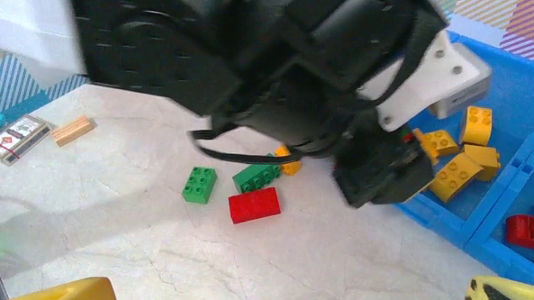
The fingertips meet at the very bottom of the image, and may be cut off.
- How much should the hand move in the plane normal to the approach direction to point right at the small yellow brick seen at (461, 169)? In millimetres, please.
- Right by 216 mm, then down by 127 mm
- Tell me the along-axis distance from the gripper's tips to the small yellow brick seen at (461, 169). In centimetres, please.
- ~31.9 cm
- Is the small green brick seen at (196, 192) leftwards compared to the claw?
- Yes
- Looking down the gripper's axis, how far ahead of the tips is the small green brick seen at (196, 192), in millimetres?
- ~338 mm
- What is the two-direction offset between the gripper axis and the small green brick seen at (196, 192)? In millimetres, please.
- Left by 120 mm, then down by 172 mm
